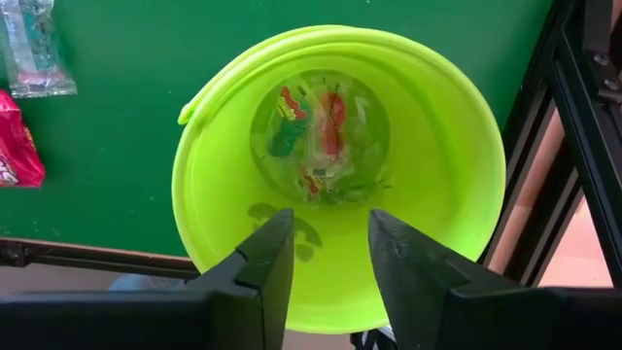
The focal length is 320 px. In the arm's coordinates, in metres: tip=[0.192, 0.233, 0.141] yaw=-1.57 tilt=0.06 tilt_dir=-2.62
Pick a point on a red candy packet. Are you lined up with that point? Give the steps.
Red candy packet: pixel (22, 170)
Spot straight below the gripper: (319, 129)
Gap right in the picture ≈ -0.217 m
Gap up in the picture ≈ -0.030 m
Picture right, in the arm's axes = (cos(yaw), sin(yaw)) = (cos(-1.57), sin(-1.57)) = (0.001, -1.000)
Picture up, in the arm's axes = (-sin(yaw), cos(yaw)) = (1.000, 0.001)
Move = gap right · picture right + gap up · picture up = -0.217 · (0.001, -1.000) + (-0.030) · (1.000, 0.001) = (-0.030, 0.217) m
Target = tip + move = (0.192, 0.233) + (-0.030, 0.217) = (0.162, 0.450) m
Distance to move = √((-0.030)² + 0.217²) = 0.219 m
Lined up (within 0.02 m)? 0.219 ≥ 0.02, so no
